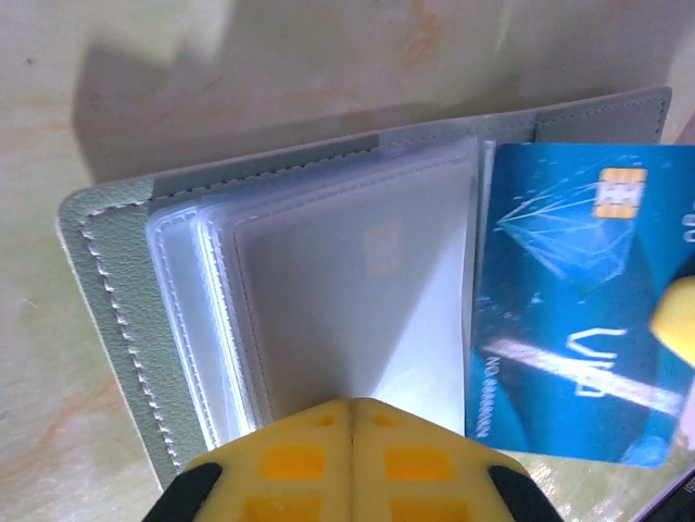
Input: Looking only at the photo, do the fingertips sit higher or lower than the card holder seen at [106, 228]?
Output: lower
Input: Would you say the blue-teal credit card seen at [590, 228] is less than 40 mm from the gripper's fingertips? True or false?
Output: false
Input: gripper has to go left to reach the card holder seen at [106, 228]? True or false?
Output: true
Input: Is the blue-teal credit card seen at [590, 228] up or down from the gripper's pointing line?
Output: up
